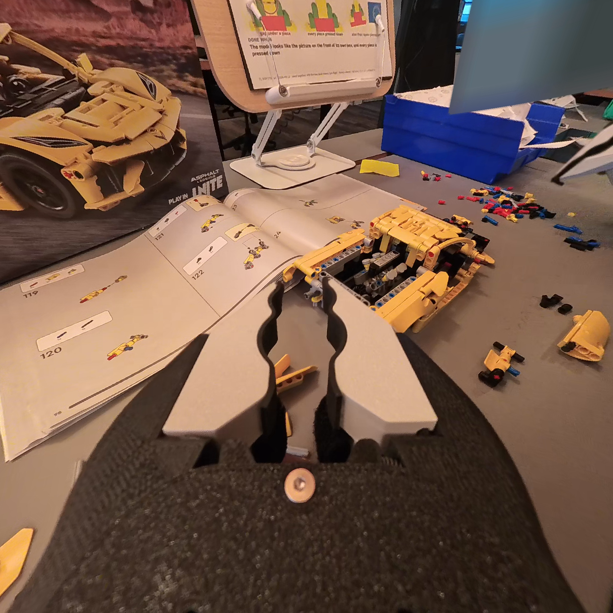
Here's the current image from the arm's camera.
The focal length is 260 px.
the surface at <155, 27> depth value (cm):
26.8
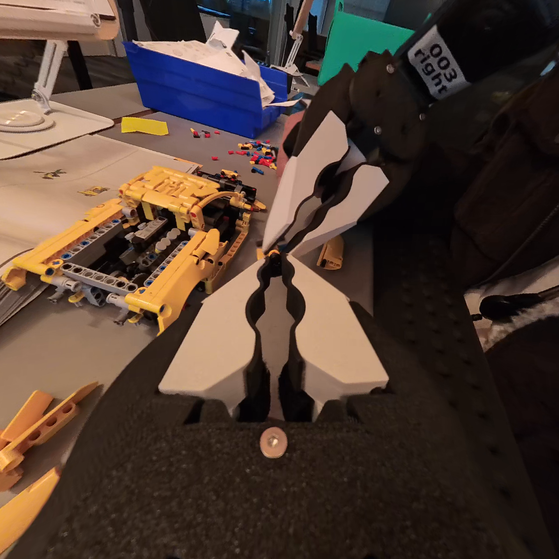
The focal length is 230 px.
the surface at <395, 287> depth value (cm):
24.7
